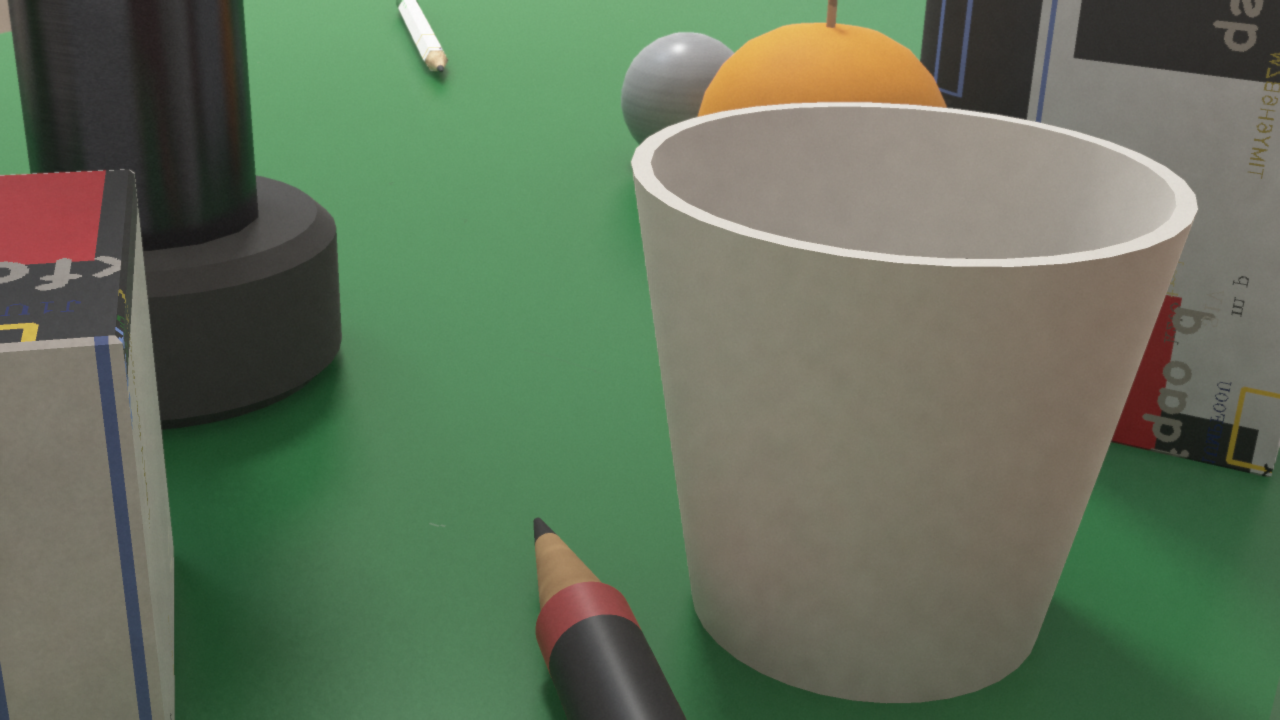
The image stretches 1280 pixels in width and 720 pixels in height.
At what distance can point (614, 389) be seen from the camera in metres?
0.35

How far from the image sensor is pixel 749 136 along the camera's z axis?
26.8 cm

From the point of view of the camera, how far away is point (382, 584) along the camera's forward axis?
0.27 metres

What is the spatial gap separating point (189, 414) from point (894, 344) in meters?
0.17

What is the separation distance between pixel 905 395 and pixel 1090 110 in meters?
0.12

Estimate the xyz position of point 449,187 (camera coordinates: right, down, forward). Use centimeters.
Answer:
(-5.9, -5.4, 48.0)

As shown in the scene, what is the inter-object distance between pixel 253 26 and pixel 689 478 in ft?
1.67

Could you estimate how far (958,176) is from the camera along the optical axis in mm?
274

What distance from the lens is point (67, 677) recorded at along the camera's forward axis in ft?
0.66

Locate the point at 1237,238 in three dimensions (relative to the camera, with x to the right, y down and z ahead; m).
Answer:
(0.117, -0.024, 0.302)

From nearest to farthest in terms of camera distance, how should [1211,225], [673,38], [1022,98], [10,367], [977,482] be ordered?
1. [10,367]
2. [977,482]
3. [1211,225]
4. [1022,98]
5. [673,38]

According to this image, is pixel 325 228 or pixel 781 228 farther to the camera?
pixel 325 228

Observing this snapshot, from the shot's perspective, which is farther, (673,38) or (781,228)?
(673,38)

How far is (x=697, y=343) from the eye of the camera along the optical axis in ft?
0.74

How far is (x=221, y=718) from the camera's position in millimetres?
233

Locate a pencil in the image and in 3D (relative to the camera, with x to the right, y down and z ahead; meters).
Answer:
(422, 35), at (-0.090, -0.135, 0.640)

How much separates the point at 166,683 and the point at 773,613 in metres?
0.09

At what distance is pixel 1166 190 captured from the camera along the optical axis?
0.773 feet
